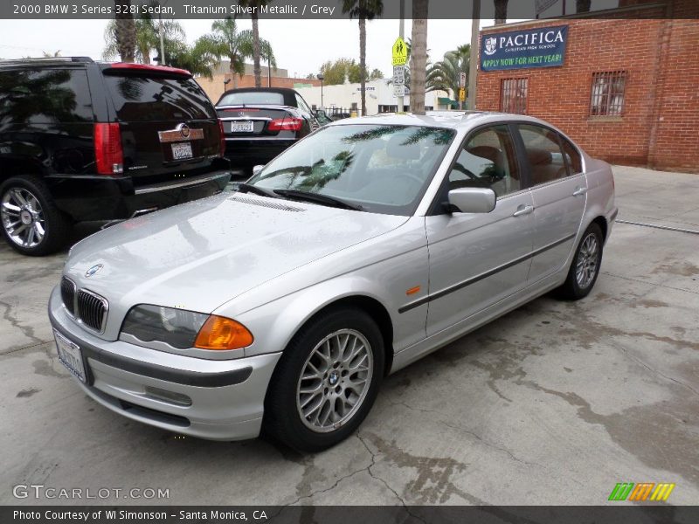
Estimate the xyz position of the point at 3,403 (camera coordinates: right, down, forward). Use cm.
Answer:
(-193, 79, 317)

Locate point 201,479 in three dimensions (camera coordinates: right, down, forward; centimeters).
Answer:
(-67, 99, 257)

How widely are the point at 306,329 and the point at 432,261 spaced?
0.92 metres

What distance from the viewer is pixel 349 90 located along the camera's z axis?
66.8 meters

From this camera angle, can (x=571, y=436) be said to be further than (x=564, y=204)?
No

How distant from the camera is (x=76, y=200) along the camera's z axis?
5.39 meters

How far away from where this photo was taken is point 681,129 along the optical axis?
41.4ft

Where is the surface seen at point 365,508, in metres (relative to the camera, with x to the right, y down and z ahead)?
(0.07, 1.04, 2.39)

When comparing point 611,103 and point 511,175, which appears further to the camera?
point 611,103

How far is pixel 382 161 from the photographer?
3598 millimetres

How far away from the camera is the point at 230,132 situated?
8.87 metres

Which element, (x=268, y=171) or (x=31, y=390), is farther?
(x=268, y=171)

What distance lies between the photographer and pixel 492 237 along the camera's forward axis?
353 cm

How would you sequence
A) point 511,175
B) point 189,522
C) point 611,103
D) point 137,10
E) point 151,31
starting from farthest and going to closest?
point 151,31
point 137,10
point 611,103
point 511,175
point 189,522

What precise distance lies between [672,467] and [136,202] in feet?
15.3

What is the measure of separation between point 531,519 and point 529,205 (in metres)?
2.19

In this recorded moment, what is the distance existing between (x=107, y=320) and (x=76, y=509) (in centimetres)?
80

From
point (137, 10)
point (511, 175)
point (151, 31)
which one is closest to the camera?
point (511, 175)

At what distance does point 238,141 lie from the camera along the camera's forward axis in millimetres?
8844

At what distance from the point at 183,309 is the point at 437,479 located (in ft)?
4.47

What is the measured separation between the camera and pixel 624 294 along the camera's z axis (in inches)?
201

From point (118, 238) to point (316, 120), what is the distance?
25.3 feet

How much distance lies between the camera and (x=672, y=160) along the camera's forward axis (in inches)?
507
